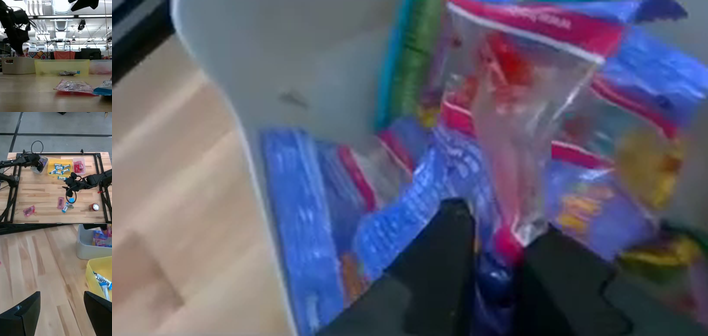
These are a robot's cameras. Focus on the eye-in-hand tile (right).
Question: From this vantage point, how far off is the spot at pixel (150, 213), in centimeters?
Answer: Depth: 23.2cm.

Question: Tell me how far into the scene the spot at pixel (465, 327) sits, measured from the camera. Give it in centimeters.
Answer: Roughly 7.0cm.

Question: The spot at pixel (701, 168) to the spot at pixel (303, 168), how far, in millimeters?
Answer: About 123mm, straight-line.

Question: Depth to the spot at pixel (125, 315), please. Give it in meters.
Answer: Around 0.228m.

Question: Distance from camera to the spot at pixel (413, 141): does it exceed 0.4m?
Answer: no

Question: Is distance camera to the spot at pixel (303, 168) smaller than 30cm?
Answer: yes

